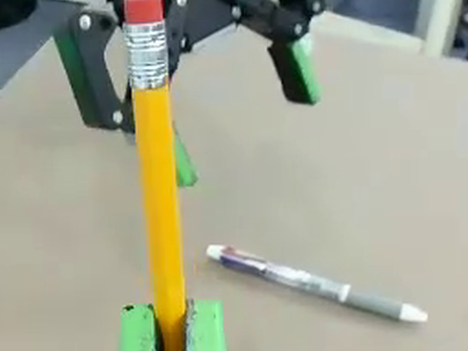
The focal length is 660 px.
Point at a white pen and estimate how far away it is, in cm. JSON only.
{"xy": [311, 282], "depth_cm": 39.4}
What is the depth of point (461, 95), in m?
0.545
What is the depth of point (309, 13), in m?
0.350
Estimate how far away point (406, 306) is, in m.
0.374
